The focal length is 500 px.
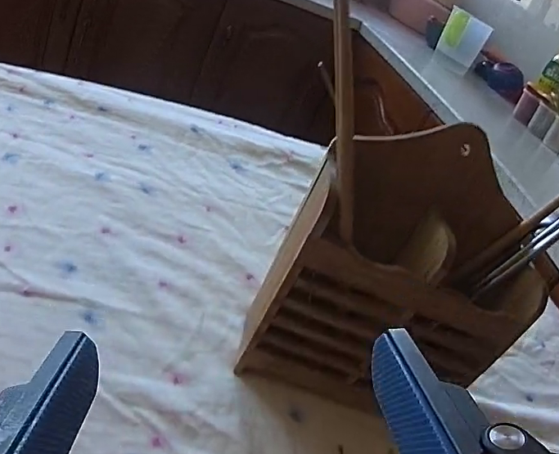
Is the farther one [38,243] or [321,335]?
[38,243]

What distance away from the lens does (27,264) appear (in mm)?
297

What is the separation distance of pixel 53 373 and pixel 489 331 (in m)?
0.248

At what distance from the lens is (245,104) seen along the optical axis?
1.377 metres

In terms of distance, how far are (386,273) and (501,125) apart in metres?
0.851

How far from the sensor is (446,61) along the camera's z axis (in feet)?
4.313

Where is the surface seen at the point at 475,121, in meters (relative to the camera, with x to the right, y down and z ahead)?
(0.373, -0.194, 0.889)

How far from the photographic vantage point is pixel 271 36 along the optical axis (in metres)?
1.258

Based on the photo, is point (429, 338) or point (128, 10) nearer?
point (429, 338)

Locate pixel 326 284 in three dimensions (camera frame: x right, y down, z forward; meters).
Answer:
(0.025, 0.030, 0.264)

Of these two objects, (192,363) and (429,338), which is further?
(192,363)

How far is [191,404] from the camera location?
27.5cm

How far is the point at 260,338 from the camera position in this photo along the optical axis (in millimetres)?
291

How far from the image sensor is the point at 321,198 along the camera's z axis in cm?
25.6

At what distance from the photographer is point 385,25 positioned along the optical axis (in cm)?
137.2

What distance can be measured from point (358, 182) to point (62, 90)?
33.7 cm

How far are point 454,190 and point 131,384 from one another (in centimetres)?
22.1
